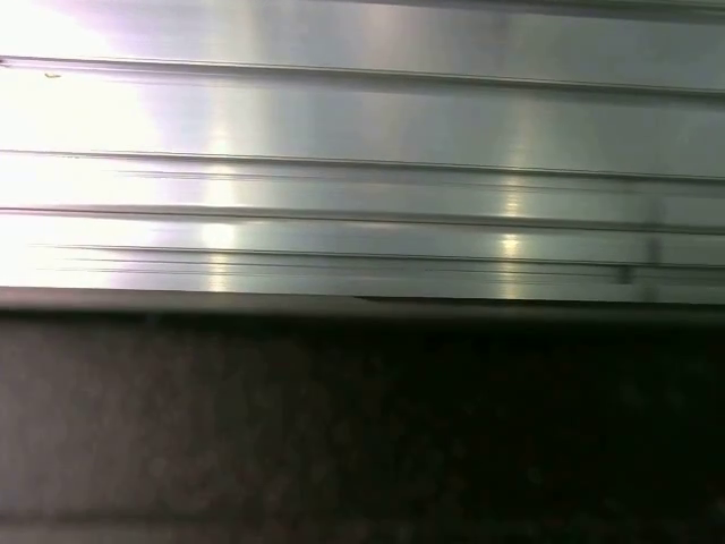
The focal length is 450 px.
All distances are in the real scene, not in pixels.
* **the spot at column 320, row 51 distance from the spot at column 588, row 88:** 11.9 cm
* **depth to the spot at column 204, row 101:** 19.2 cm
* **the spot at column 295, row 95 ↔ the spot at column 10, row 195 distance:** 13.1 cm
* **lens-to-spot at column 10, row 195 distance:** 19.3 cm
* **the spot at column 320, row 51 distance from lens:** 19.2 cm
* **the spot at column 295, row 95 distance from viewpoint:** 19.3 cm
